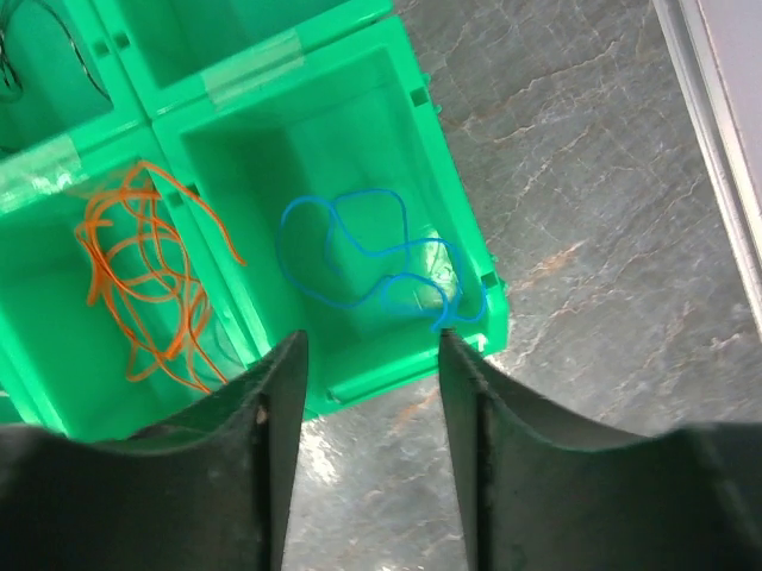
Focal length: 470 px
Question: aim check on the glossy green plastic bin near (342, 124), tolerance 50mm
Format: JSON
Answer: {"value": true}

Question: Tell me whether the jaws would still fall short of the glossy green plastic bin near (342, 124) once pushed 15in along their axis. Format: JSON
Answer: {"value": false}

